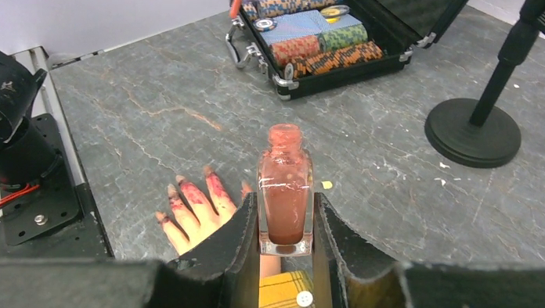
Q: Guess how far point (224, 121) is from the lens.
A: 18.0 in
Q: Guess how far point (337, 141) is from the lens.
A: 16.5 in
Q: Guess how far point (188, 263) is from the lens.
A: 2.9 in
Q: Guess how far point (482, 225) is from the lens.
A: 12.9 in
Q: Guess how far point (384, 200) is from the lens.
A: 14.1 in
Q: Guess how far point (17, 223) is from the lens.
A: 14.2 in
